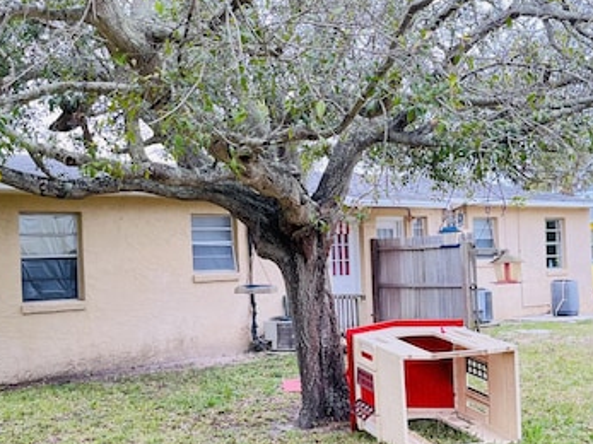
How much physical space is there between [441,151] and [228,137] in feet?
6.54

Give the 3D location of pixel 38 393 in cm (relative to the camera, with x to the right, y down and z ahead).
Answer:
(-324, 216, 866)

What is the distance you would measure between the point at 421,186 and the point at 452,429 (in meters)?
8.64

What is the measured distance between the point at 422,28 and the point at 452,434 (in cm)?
336

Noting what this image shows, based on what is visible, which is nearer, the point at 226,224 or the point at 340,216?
the point at 340,216

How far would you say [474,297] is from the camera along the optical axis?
9431mm

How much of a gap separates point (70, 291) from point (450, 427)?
6384 mm

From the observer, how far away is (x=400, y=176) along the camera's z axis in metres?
8.11

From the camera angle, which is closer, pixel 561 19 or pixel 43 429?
pixel 561 19

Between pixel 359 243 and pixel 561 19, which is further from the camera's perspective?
pixel 359 243

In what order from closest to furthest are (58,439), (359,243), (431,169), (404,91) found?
1. (404,91)
2. (58,439)
3. (431,169)
4. (359,243)

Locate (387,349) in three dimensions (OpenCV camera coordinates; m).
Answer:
(0.71, 1.00, 5.51)

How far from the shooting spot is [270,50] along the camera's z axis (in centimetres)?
503

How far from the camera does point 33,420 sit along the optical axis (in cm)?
709

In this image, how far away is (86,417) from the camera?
23.5 ft

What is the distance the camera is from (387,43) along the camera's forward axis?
522 cm

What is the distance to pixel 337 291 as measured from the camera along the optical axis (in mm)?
13475

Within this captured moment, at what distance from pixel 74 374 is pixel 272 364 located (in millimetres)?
2883

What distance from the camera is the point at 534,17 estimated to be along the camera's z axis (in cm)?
581

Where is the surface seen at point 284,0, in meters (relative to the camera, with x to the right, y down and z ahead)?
(-0.11, -1.89, 6.11)

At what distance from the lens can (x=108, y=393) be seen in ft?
27.9

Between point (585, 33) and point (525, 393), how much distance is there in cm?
374

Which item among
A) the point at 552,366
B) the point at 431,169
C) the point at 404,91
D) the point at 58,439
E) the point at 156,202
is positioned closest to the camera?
the point at 404,91
